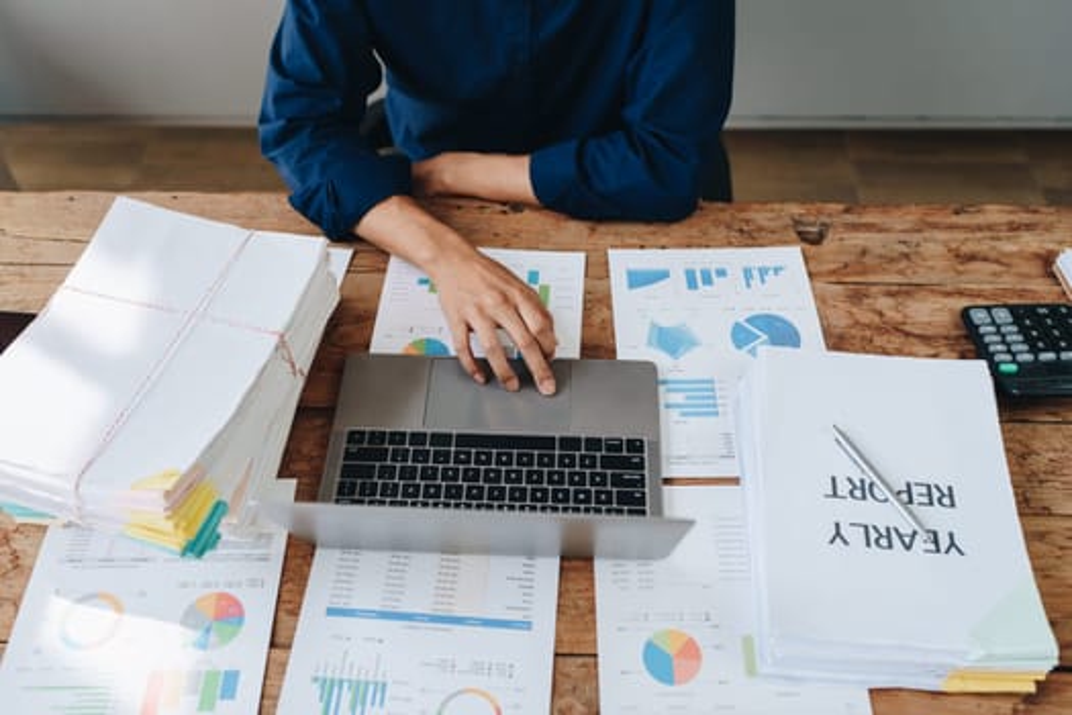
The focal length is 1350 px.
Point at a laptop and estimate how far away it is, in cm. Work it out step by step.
Pixel: (493, 464)
Edges: (260, 505), (656, 464)
Apparent size = sqrt((656 - 260)**2 + (505 - 464)**2) = 398 px
Real size ~ 33.6 cm
Depth = focal length * real size / apparent size = 1350 * 33.6 / 398 = 114.0 cm
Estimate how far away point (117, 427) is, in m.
1.052
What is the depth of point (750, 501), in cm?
112.7
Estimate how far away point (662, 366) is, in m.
1.226
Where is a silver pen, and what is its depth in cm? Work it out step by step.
Pixel: (879, 481)
Edges: (832, 425), (930, 540)
Apparent size = sqrt((930 - 832)**2 + (540 - 425)**2) = 151 px
Real size ~ 12.4 cm
Depth = focal length * real size / apparent size = 1350 * 12.4 / 151 = 110.9 cm
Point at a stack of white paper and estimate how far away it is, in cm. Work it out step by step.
Pixel: (870, 546)
Edges: (801, 354), (964, 689)
Apparent size = sqrt((964 - 801)**2 + (689 - 354)**2) = 373 px
Real size ~ 29.7 cm
Depth = focal length * real size / apparent size = 1350 * 29.7 / 373 = 107.5 cm
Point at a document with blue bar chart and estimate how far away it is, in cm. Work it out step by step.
Pixel: (707, 336)
Edges: (674, 474), (727, 250)
Apparent size = sqrt((727 - 674)**2 + (474 - 250)**2) = 230 px
Real size ~ 21.4 cm
Depth = focal length * real size / apparent size = 1350 * 21.4 / 230 = 125.6 cm
